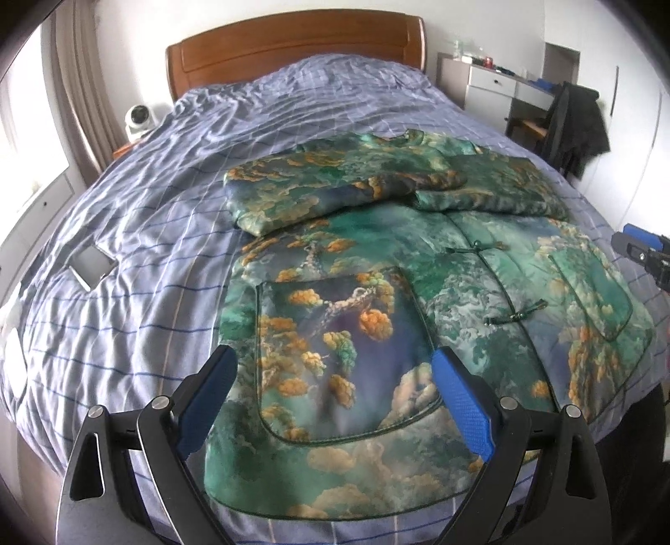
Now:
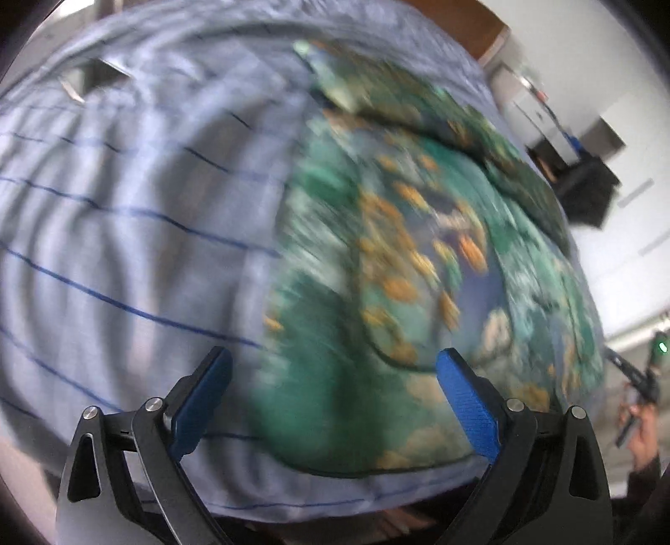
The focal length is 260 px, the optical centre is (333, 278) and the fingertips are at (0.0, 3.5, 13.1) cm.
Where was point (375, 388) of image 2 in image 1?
[277, 460]
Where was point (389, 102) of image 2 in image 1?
[286, 208]
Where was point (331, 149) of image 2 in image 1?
[237, 290]
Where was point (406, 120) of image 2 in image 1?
[307, 214]
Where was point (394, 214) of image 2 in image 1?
[285, 324]
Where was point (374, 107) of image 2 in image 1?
[273, 223]
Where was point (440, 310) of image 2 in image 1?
[331, 392]
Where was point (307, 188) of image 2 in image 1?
[222, 332]
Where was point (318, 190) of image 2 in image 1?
[227, 332]
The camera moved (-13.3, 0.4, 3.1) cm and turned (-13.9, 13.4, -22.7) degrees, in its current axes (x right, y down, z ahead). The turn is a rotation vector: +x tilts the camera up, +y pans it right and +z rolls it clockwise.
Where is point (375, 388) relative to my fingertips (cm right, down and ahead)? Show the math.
Same point in image 1: (277, 460)
Lens distortion: too large to triangulate
Depth ≈ 10.9 cm
Right of the camera ≈ 1.9 cm
Down from the camera ≈ 5.0 cm
From the fingertips = (right, down, depth) - fingertips = (1.9, 5.0, 10.9) - (0.0, 3.5, 13.1) = (1.9, 1.5, -2.2) cm
Would closing now pinch that exact spot? yes
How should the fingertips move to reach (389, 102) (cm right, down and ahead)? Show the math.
Same point in image 1: (286, 208)
Lens distortion: too large to triangulate
Depth ≈ 23.4 cm
Right of the camera ≈ 6.2 cm
Down from the camera ≈ -19.5 cm
From the fingertips = (right, down, depth) - fingertips = (6.2, -19.5, 23.4) - (0.0, 3.5, 13.1) = (6.2, -23.0, 10.3) cm
Would closing now pinch that exact spot? no
